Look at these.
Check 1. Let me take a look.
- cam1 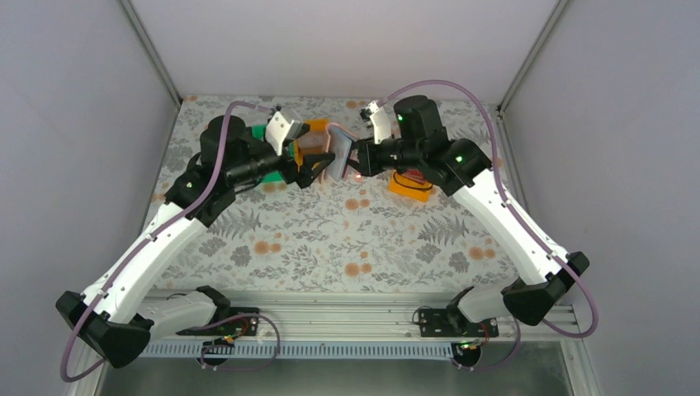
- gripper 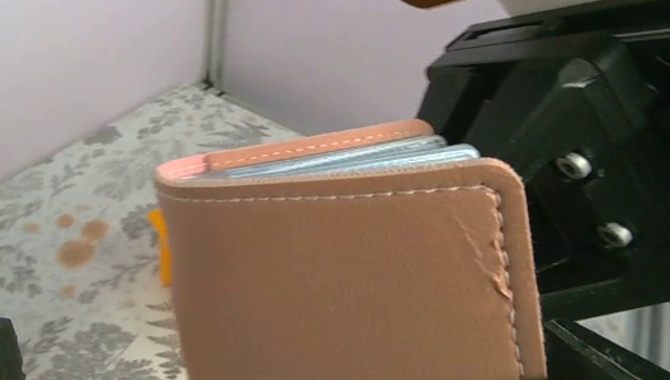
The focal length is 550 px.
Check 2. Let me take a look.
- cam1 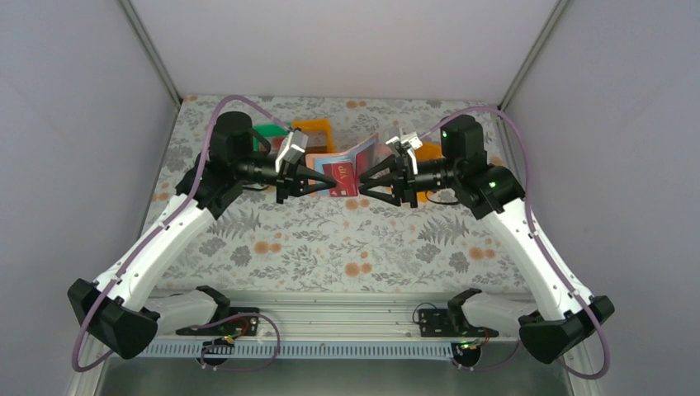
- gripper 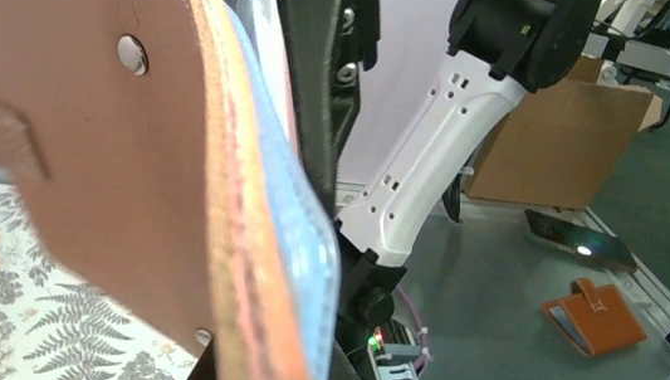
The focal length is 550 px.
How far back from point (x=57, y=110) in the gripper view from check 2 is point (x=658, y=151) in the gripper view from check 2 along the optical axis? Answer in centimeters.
~349.0cm.

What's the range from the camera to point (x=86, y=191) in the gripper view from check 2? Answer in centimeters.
~11.5cm.

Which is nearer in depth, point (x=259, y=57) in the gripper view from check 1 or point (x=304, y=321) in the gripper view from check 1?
Point (x=304, y=321) in the gripper view from check 1.

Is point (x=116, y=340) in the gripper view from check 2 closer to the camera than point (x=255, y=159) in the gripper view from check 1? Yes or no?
No.

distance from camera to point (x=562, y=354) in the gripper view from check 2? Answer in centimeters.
~69.8cm.

